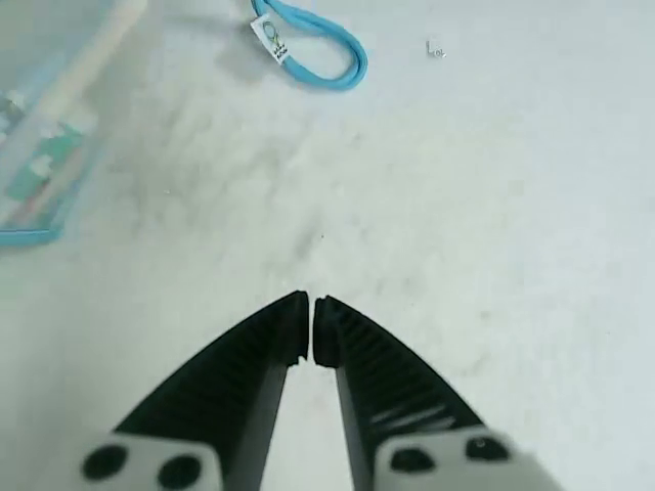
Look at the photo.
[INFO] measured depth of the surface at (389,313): 28.3 centimetres.
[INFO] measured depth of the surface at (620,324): 28.9 centimetres.
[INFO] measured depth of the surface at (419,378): 10.0 centimetres.
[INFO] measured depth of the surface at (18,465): 25.1 centimetres.
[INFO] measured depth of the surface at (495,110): 31.4 centimetres.
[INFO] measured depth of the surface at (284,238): 28.8 centimetres.
